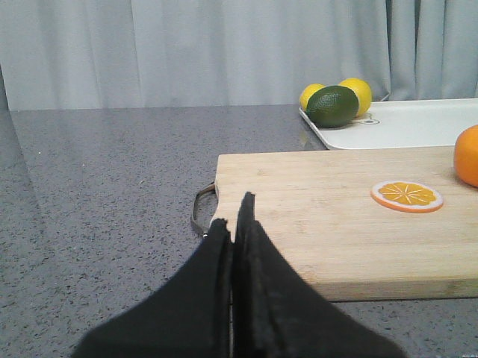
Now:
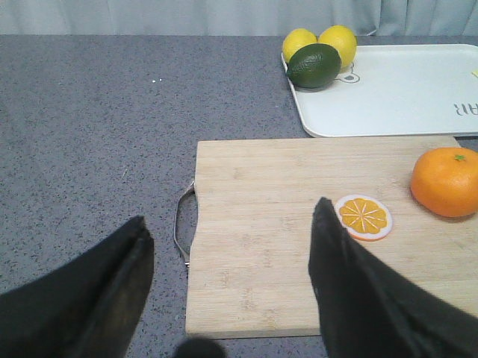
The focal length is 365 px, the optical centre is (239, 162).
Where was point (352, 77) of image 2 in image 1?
[372, 121]
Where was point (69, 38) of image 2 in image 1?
[102, 110]
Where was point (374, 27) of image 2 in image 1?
[386, 92]
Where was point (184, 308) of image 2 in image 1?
hidden
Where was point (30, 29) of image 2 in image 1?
[67, 104]
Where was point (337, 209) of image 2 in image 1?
[376, 190]
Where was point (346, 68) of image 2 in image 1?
[364, 117]
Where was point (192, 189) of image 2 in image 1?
[212, 187]
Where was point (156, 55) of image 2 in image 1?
[180, 116]
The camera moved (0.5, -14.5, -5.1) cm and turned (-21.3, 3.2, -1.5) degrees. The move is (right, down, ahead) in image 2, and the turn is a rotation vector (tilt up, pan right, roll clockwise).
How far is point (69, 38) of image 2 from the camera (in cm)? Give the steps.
Same point in image 1: (102, 110)
Lens distortion: small
Without the rotation = (102, 110) rotated by (21.3, -3.2, 1.5) degrees = (60, -52)
Shift in y = -52 - 38 = -90 px
Pixels from centre = -52 - 162 = -214 px
Depth = (focal length * move down - pixels from centre * move ahead) / shift = (365 * (-14.5) - (-214) * (-5.1)) / (-90) = (-5292.5 - 1091.4) / (-90) = -6383.9 / (-90) = 70.9 cm
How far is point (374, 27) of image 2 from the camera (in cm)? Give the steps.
Same point in image 1: (386, 92)
Lens distortion: small
Without the rotation = (386, 92) rotated by (21.3, -3.2, 1.5) degrees = (387, -59)
Shift in y = -59 - 27 = -86 px
Pixels from centre = -59 - 162 = -221 px
Depth = (focal length * move down - pixels from centre * move ahead) / shift = (365 * (-14.5) - (-221) * (-5.1)) / (-86) = (-5292.5 - 1127.1) / (-86) = -6419.6 / (-86) = 74.6 cm
